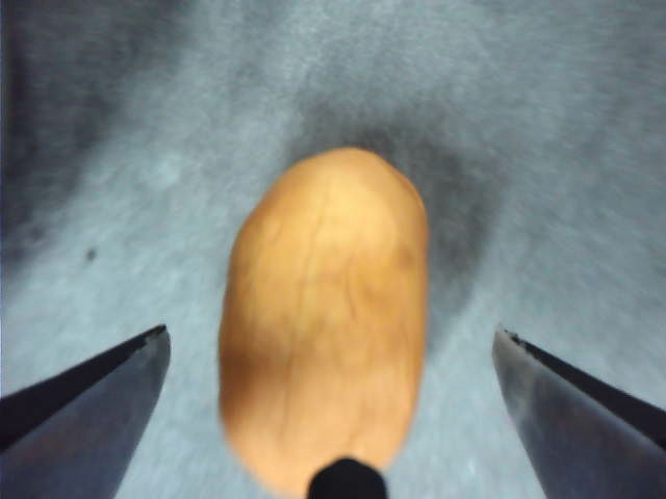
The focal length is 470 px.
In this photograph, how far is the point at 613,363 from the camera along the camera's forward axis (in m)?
0.156

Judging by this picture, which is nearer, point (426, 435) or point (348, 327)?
point (348, 327)

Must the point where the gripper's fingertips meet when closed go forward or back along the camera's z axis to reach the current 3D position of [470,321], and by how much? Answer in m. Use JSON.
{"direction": "forward", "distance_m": 0.026}

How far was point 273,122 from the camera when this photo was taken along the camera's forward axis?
157mm

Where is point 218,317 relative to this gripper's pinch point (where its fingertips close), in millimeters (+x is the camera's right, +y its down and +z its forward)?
(-44, -1, 34)

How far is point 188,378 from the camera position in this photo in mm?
172

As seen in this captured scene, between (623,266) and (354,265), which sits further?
(623,266)

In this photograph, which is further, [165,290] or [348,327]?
[165,290]

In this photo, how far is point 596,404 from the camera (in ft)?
0.301

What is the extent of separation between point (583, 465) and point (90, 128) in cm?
17.5

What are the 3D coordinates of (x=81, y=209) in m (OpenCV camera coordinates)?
(-0.092, -0.014, 0.168)

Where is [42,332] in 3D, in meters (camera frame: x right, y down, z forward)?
(-0.111, 0.031, 0.176)

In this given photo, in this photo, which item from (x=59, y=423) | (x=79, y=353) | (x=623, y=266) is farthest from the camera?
(x=79, y=353)

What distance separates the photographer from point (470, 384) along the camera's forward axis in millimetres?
162

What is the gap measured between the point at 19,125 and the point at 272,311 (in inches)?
5.03

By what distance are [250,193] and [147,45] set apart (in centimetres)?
6.0

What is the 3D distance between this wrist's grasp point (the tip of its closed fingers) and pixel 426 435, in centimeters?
6.0

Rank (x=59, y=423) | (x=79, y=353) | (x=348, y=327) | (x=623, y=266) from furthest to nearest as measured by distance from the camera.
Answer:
(x=79, y=353) → (x=623, y=266) → (x=348, y=327) → (x=59, y=423)

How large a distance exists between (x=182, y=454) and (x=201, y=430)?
0.012 m

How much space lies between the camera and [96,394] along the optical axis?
0.303 ft

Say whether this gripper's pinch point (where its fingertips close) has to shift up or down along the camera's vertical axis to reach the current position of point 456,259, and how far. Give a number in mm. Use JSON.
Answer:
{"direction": "up", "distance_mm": 22}

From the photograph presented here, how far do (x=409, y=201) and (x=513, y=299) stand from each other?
0.063 meters

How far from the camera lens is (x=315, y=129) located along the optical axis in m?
0.156

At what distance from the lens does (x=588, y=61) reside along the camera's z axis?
14.6 centimetres

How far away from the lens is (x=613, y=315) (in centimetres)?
15.5

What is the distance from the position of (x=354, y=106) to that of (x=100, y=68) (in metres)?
0.088

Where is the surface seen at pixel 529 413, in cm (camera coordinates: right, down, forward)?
(4.6, 4.0, 11.5)
